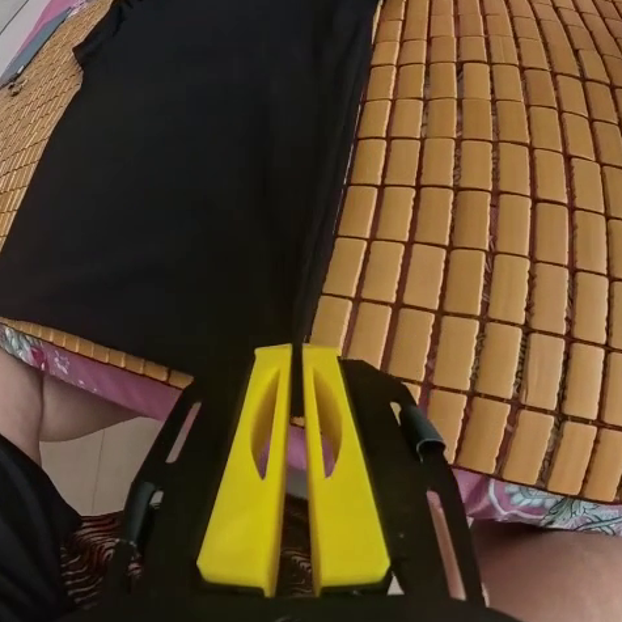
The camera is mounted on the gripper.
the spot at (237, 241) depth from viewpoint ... 22.9cm
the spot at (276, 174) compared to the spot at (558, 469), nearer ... the spot at (558, 469)
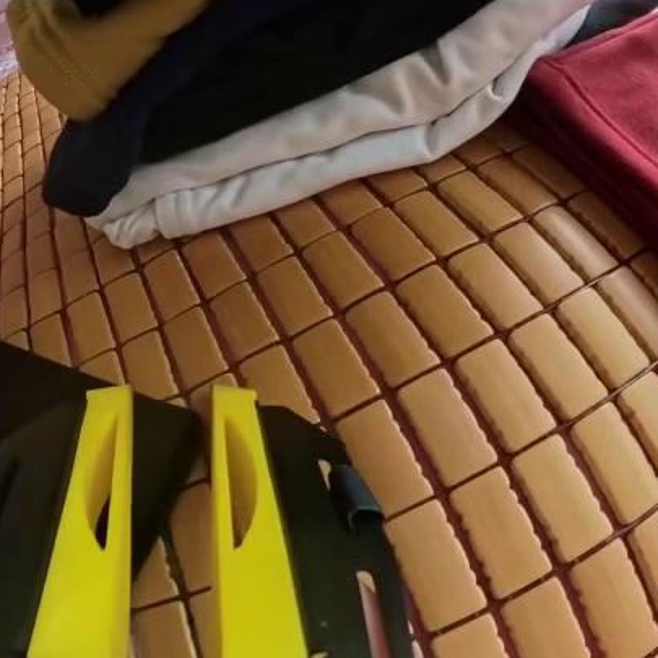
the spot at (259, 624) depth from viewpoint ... 5.8cm
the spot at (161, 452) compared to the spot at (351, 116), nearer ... the spot at (161, 452)
